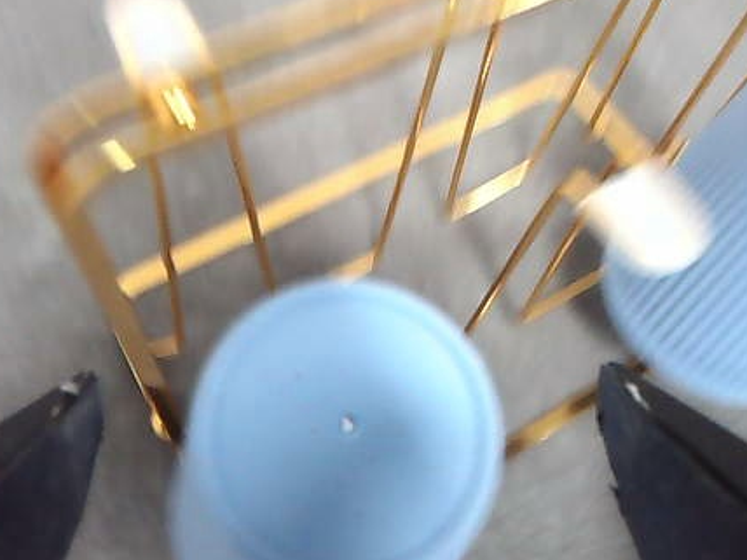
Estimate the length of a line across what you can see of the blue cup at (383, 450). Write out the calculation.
Actual size ~ 5.7 cm
Endpoints: (184, 450), (501, 450)
Size in pixels = 501 - 184 = 317 px
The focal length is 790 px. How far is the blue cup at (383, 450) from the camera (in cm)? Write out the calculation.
Depth = focal length * actual size / size in pixels = 790 * 5.7 / 317 = 14.2 cm
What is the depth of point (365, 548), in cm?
13.5
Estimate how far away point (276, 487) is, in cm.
13.9
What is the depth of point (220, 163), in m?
0.347
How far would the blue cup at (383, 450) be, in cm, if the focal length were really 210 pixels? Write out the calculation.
Depth = focal length * actual size / size in pixels = 210 * 5.7 / 317 = 3.8 cm
